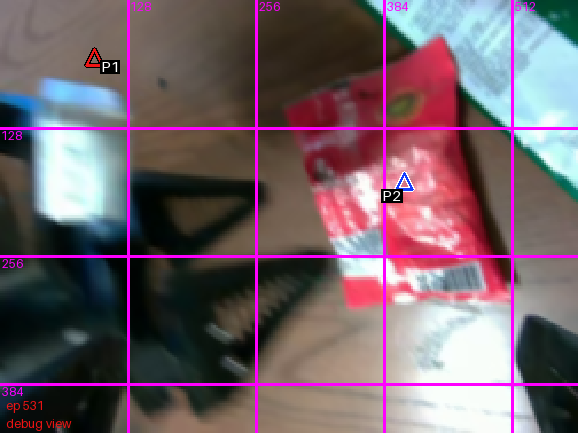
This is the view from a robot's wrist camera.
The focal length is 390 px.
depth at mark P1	455 millimeters
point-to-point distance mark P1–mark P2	399 millimeters
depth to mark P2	237 millimeters
